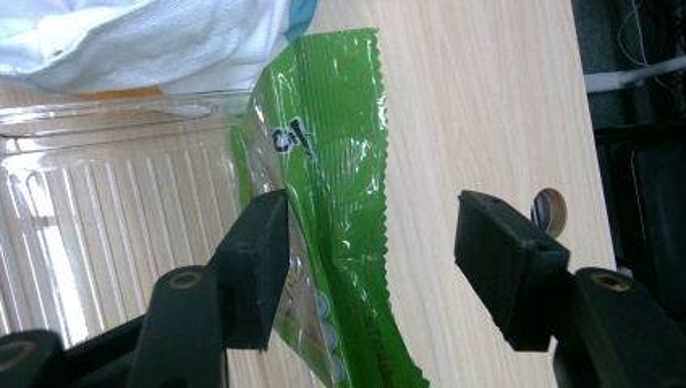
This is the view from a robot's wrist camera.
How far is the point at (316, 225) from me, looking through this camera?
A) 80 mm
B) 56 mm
A)

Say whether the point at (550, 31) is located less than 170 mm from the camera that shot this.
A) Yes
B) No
B)

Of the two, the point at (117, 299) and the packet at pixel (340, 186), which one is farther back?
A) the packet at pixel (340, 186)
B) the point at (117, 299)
B)

